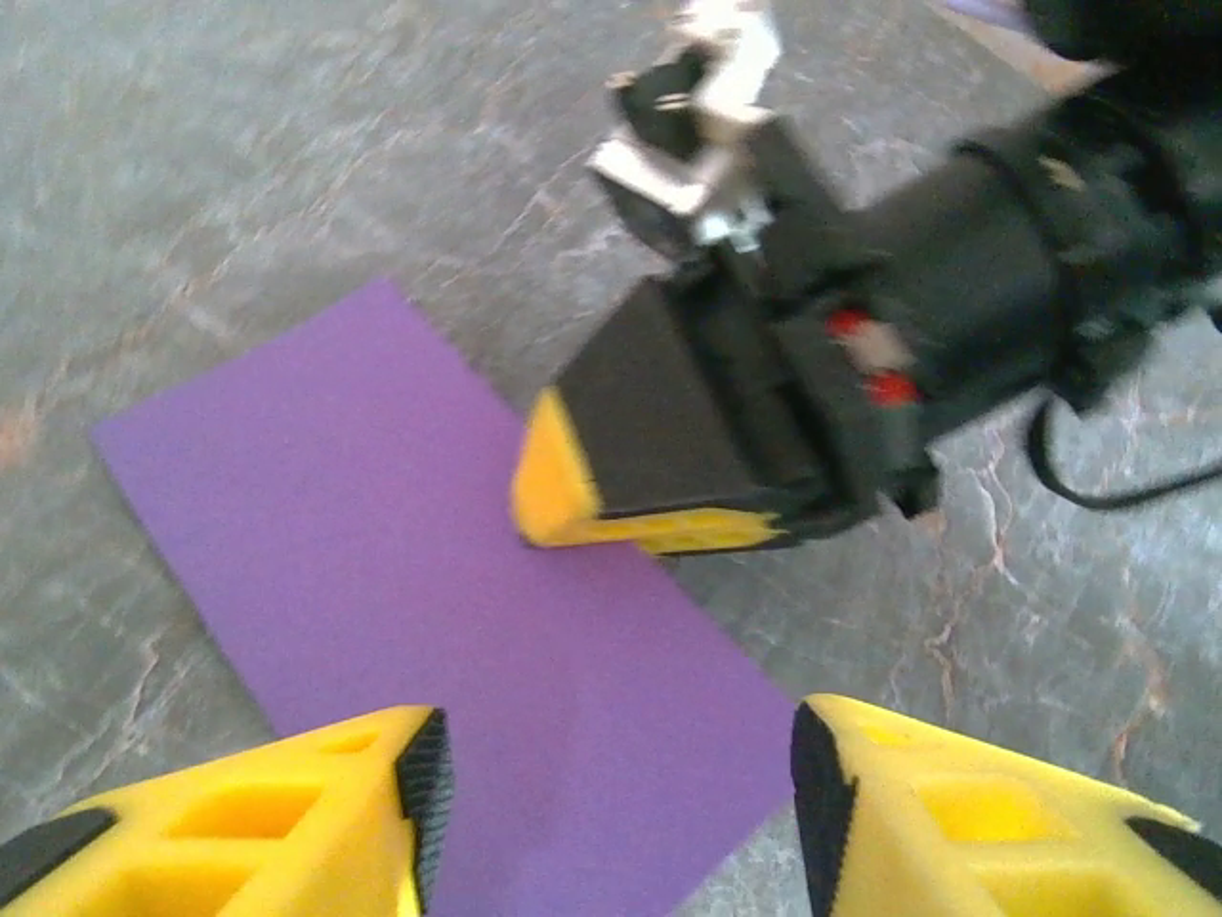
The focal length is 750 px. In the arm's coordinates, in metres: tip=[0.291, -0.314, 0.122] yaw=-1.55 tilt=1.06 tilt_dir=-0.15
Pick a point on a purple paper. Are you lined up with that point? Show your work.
Purple paper: at (316, 486)
Spot straight below the gripper: (492, 841)
Offset right in the picture ~ -0.059 m
Offset up in the picture ~ 0.090 m
Picture right, in the arm's axes = (cos(yaw), sin(yaw)) = (cos(-1.55), sin(-1.55)) = (0.021, -1.000)
Picture up, in the arm's axes = (-sin(yaw), cos(yaw)) = (1.000, 0.021)
Move = offset right * picture right + offset up * picture up = -0.059 * (0.021, -1.000) + 0.090 * (1.000, 0.021) = (0.089, 0.061) m
Goal = tip + move = (0.291, -0.314) + (0.089, 0.061) = (0.380, -0.253) m
Distance to move = sqrt(0.089**2 + 0.061**2) = 0.108 m
Lined up (within 0.02 m)? 0.108 >= 0.02, so no
